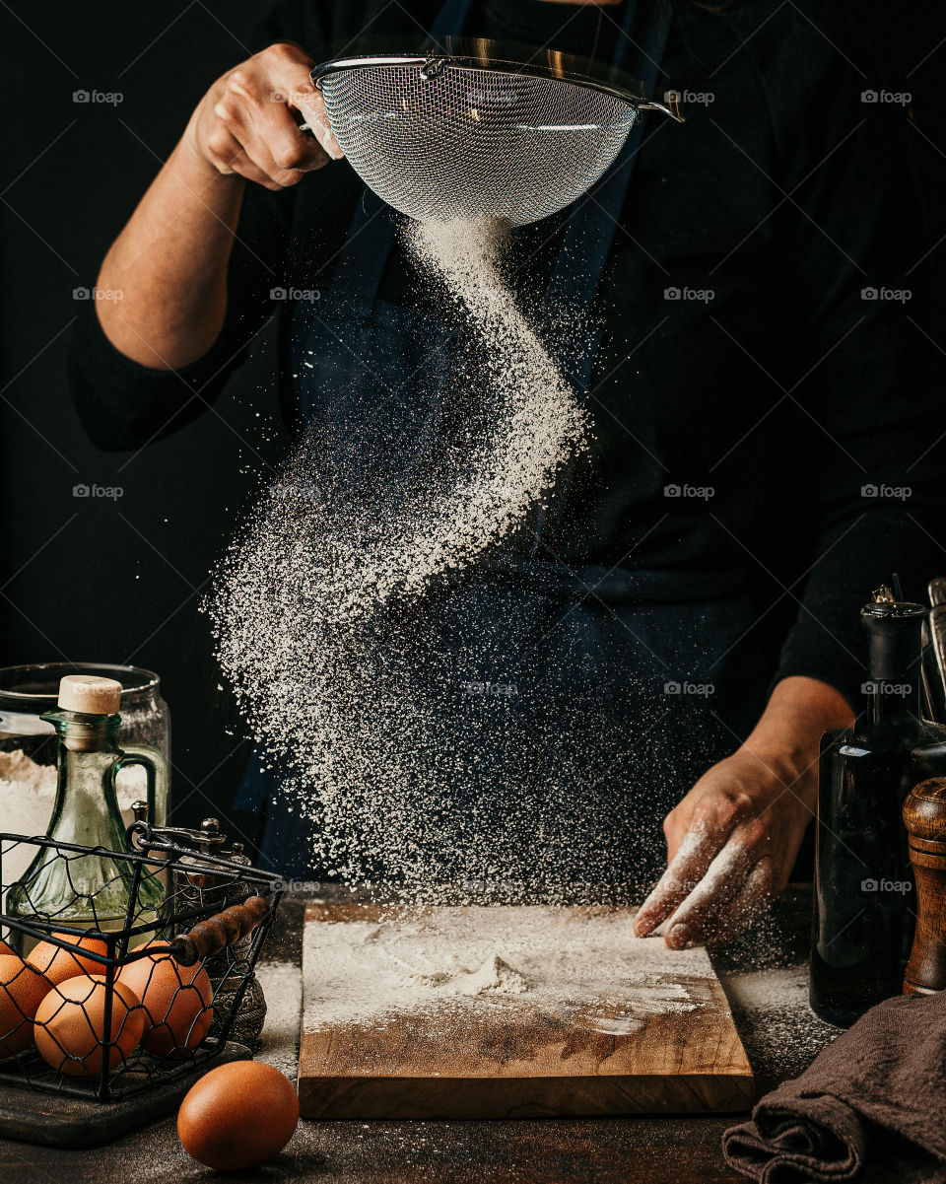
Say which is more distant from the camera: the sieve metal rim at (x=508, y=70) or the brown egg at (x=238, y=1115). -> the sieve metal rim
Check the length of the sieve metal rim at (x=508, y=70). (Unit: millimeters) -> 194 millimeters
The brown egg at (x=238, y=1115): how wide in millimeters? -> 47 millimeters
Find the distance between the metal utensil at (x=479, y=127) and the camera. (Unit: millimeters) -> 982 millimeters
